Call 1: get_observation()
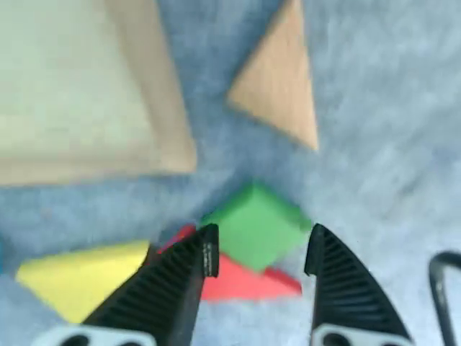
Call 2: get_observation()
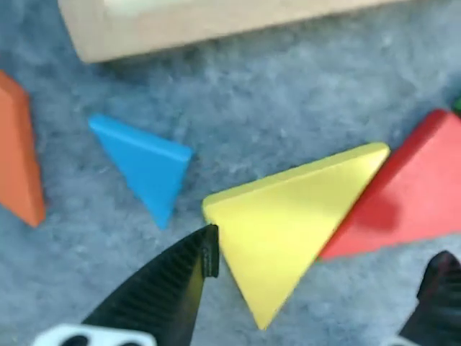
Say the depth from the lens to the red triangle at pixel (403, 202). 0.118 m from the camera.
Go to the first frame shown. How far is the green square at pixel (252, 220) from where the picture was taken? Around 0.126 m.
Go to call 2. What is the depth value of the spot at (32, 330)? About 0.156 m.
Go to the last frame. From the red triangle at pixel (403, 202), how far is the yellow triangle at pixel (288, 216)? 0.042 m
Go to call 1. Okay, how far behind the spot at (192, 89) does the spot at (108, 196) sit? Roughly 0.030 m farther from the camera.
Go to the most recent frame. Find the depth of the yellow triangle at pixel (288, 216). Maybe 0.120 m.
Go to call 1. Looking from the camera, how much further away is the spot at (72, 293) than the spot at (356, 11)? It's 0.077 m farther away.
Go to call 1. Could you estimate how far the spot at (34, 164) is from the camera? 0.118 m from the camera.
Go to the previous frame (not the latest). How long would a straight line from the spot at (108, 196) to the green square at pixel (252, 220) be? 0.058 m
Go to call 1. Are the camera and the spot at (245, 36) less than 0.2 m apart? yes
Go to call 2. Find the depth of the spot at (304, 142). 0.116 m from the camera.
